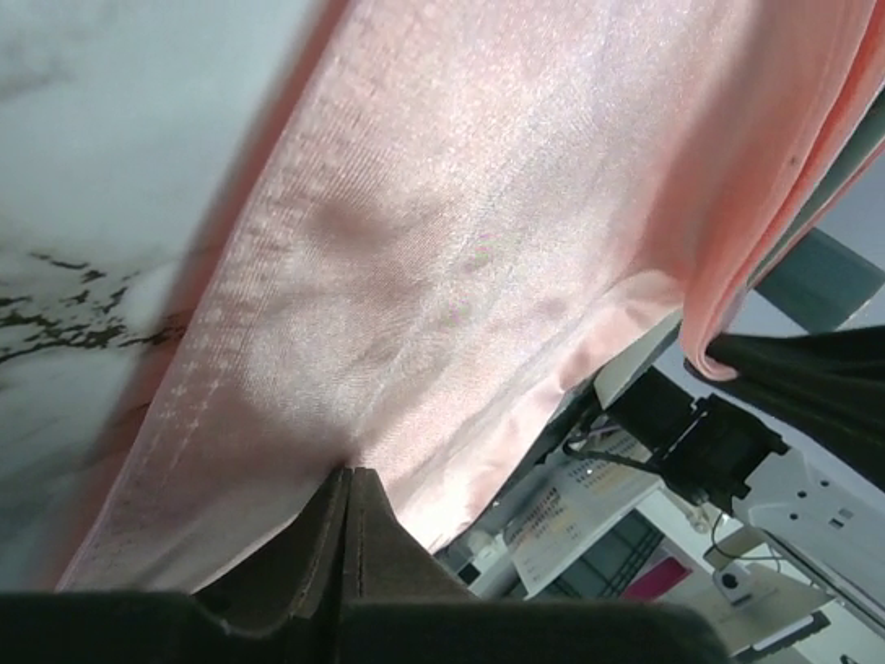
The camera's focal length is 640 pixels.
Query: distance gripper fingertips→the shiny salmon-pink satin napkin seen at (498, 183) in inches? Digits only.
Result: 3.0
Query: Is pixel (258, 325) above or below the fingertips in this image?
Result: above
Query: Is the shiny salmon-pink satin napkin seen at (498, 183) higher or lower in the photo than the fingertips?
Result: higher
